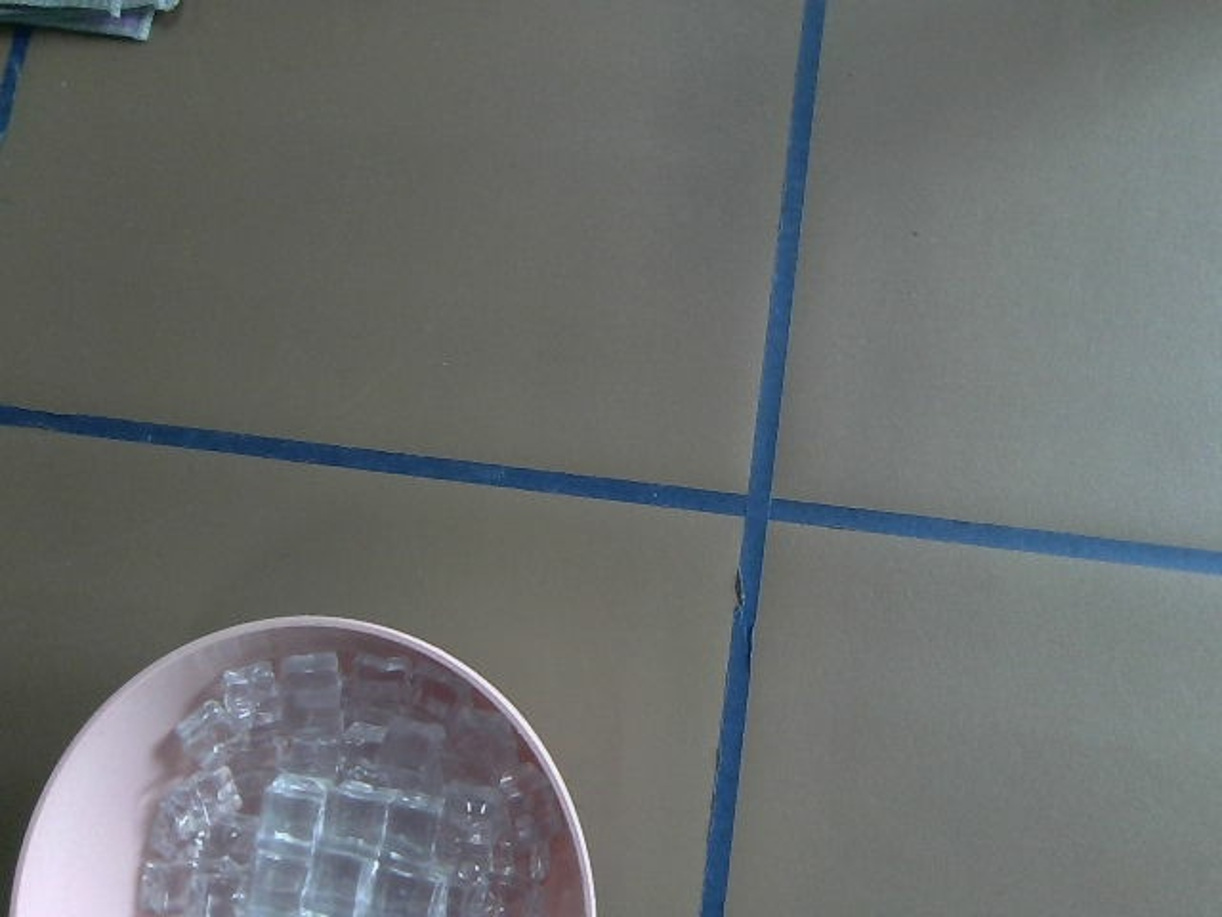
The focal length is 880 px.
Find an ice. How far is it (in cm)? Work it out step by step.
Location: (210, 730)
Endpoints: (188, 755), (229, 713)
Apparent size = √((229 - 188)² + (755 - 713)²) = 59 px
Actual size ≈ 2.4 cm
Depth = focal length × actual size / apparent size = 880 × 2.4 / 59 = 35.8 cm
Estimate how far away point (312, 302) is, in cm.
42.7
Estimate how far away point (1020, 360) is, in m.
0.399
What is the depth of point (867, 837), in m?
0.377
